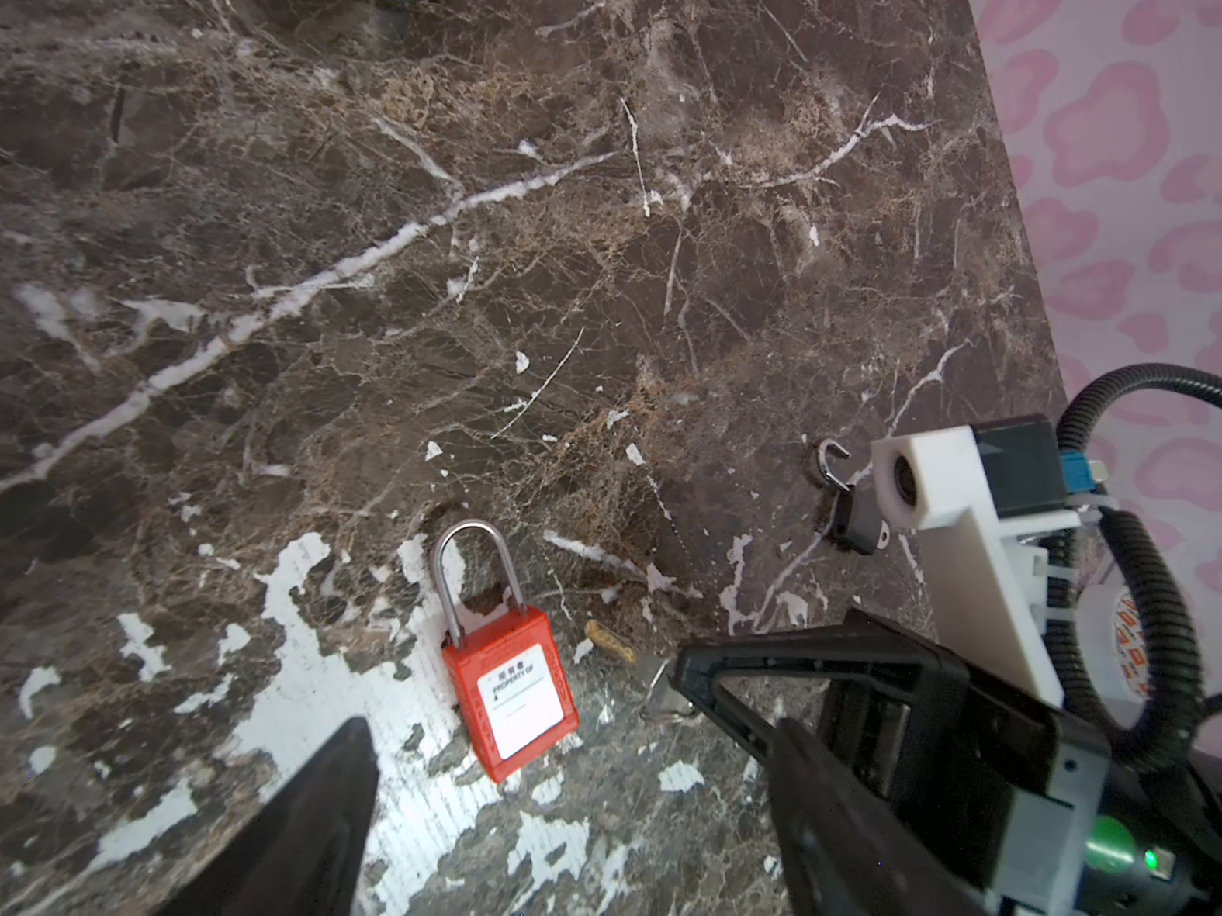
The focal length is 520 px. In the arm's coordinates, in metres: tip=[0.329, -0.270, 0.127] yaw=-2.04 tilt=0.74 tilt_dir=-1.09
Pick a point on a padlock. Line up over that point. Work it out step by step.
Padlock: pixel (506, 672)
Spot straight below the gripper: (414, 628)
Offset right in the picture ~ 0.029 m
Offset up in the picture ~ -0.013 m
Picture right, in the arm's axes = (cos(yaw), sin(yaw)) = (cos(-2.04), sin(-2.04)) = (-0.452, -0.892)
Picture up, in the arm's axes = (-sin(yaw), cos(yaw)) = (0.892, -0.452)
Move = offset right * picture right + offset up * picture up = 0.029 * (-0.452, -0.892) + (-0.013) * (0.892, -0.452) = (-0.025, -0.020) m
New position = tip + move = (0.329, -0.270) + (-0.025, -0.020) = (0.304, -0.290) m
Length of the move = sqrt((-0.025)**2 + (-0.020)**2) = 0.032 m
Already lined up (within 0.02 m)? 0.032 >= 0.02, so no
